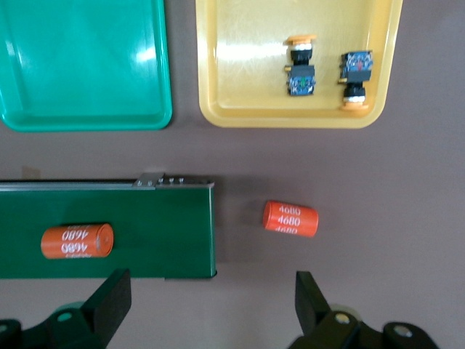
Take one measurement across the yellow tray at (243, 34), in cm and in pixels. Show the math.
True span ≈ 26.5 cm
Edges: (198, 63), (391, 63)
Span in pixels = 391 - 198 = 193 px
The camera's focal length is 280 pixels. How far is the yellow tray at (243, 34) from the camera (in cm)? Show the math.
Depth = focal length * true span / span in pixels = 280 * 26.5 / 193 = 38.4 cm
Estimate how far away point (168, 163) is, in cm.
45.6
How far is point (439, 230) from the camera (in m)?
0.49
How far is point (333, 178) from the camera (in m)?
0.46
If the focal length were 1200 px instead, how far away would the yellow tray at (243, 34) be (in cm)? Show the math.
Depth = focal length * true span / span in pixels = 1200 * 26.5 / 193 = 164.8 cm
